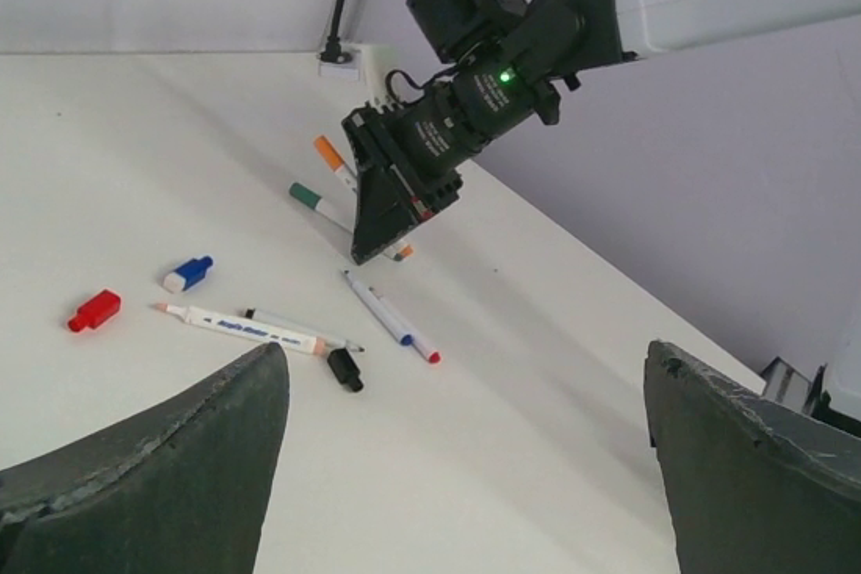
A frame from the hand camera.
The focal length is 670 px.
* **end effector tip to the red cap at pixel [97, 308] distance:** 34.4 cm
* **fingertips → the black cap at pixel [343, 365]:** 32.5 cm
